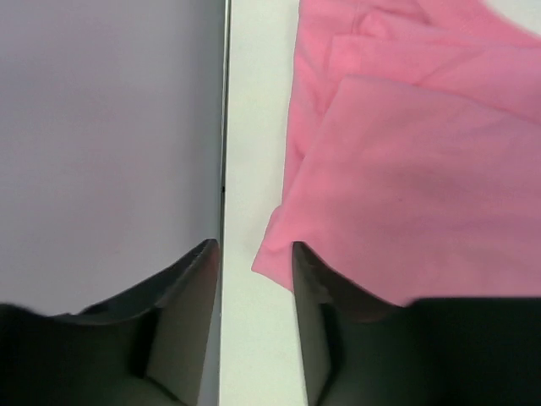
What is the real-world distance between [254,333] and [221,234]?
104 mm

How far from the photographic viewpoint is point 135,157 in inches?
10.20

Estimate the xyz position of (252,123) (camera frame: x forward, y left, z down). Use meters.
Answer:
(0.295, 0.013, -0.076)

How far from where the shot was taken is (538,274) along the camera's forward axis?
0.712ft

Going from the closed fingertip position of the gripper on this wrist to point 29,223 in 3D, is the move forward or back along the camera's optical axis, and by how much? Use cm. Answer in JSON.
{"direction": "forward", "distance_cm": 4.8}

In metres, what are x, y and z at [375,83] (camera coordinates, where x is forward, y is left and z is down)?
(0.241, -0.080, -0.092)

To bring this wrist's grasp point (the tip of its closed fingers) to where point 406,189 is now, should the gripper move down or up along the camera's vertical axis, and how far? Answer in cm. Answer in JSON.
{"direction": "up", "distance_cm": 3.1}

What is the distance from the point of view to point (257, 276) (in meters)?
0.316

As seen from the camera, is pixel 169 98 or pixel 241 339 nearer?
pixel 169 98

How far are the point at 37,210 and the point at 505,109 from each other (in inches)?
11.78

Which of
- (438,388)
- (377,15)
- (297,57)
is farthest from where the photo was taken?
(297,57)

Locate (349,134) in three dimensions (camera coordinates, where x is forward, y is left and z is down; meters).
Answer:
(0.256, -0.064, -0.058)

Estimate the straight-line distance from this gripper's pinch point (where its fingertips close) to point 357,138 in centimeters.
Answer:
14.7

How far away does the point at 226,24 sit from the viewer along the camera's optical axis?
0.298 m

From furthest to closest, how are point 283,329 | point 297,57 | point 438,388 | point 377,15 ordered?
point 283,329 → point 297,57 → point 377,15 → point 438,388

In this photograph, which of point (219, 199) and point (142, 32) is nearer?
point (142, 32)

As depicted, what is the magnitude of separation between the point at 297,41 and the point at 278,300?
22.6cm

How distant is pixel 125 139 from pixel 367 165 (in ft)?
0.607

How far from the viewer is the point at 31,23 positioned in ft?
0.599

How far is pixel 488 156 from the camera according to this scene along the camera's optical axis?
0.215 meters

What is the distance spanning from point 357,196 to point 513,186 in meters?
0.101

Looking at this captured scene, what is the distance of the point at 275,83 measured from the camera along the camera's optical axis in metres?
0.279

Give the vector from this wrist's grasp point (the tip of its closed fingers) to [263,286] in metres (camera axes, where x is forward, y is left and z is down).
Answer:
(0.165, -0.002, 0.057)

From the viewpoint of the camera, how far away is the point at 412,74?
22.9 cm

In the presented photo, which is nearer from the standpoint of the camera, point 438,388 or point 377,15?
point 438,388

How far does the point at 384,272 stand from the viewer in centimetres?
26.3

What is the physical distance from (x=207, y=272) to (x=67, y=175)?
14.8 cm
